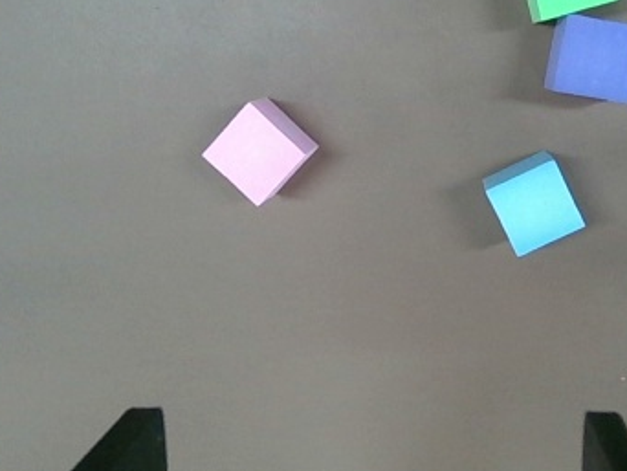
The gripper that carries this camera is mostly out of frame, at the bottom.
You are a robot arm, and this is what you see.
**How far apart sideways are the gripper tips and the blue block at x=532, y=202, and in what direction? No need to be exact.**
0.10 m right

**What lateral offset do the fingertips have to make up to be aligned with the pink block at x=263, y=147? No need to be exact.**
0.12 m left

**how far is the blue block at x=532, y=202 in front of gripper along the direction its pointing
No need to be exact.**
0.40 m

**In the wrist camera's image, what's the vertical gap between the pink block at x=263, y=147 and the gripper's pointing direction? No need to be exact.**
0.06 m up

